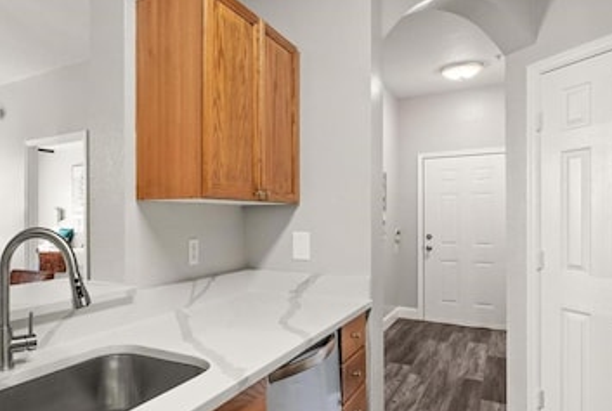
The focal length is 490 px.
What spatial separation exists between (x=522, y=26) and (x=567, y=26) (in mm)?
212

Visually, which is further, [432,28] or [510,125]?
[432,28]

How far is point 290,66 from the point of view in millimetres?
2355

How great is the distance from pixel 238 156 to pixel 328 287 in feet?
2.64

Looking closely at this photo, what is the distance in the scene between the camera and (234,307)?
2.01 meters

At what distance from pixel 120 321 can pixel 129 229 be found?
0.34 m

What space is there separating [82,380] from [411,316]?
5212 mm

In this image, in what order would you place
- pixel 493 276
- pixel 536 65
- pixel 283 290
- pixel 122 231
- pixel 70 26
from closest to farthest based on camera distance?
pixel 122 231 → pixel 283 290 → pixel 536 65 → pixel 70 26 → pixel 493 276

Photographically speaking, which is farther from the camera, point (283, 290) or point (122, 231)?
point (283, 290)

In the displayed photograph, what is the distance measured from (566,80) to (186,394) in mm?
2432

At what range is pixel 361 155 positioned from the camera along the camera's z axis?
7.58 feet

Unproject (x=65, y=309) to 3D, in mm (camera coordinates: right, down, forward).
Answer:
(-718, 311, 1324)

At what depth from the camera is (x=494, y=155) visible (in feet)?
19.0

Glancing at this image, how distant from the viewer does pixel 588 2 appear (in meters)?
2.62

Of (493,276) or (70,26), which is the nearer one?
(70,26)

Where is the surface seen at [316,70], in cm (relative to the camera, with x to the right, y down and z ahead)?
(2, -64, 242)

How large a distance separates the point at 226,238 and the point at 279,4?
1.20 meters

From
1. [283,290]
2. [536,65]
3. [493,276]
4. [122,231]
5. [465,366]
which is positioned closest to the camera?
[122,231]

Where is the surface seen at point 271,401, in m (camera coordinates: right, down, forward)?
(-0.10, 0.55, 1.34)

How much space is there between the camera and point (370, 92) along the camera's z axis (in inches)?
90.8

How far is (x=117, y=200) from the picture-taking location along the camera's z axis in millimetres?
1692

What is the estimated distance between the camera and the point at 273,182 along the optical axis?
214cm

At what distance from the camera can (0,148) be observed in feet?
15.9
